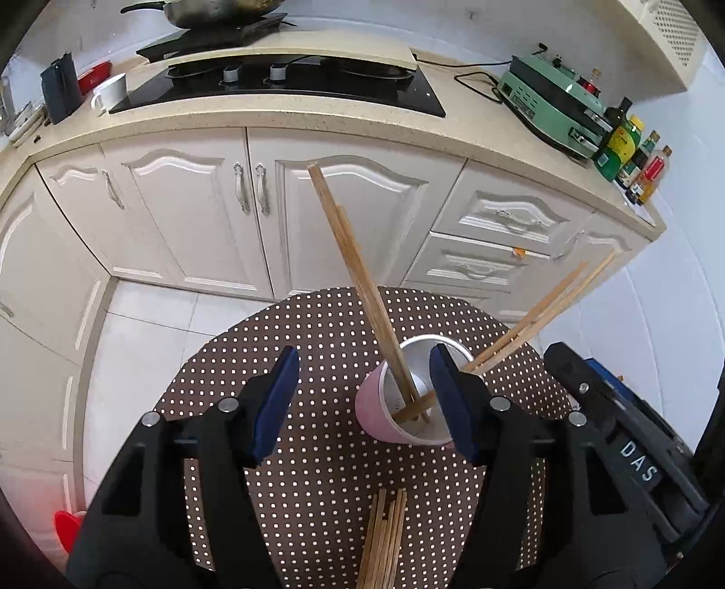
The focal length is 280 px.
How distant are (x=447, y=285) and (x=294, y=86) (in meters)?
0.693

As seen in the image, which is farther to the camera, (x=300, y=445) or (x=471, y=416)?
(x=300, y=445)

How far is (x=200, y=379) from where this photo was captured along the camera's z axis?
0.243m

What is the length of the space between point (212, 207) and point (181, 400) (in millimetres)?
481

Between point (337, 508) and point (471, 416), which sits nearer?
point (471, 416)

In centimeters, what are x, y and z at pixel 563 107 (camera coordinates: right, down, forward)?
(46.7, -40.4, 43.2)

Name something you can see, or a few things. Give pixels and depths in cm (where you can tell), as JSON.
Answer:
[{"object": "pink cup", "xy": [384, 417], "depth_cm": 16.3}, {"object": "white mug", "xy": [111, 90]}, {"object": "brown dotted cloth", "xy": [317, 344], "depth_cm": 28.7}, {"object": "black hob", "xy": [281, 85], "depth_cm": 41.1}]

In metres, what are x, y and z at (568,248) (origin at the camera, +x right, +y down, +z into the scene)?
(0.591, -0.094, 0.649)

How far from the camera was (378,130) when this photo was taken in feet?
1.335

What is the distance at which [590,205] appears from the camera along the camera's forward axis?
1.625ft

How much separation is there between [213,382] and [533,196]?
2.145 ft

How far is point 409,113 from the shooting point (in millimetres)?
424

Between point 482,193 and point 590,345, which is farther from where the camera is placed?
point 590,345

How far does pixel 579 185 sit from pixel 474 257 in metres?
0.347

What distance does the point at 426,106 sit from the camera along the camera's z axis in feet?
1.486

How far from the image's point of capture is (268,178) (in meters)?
0.506

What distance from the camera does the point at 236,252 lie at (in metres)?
0.724

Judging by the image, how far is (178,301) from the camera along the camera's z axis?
954mm
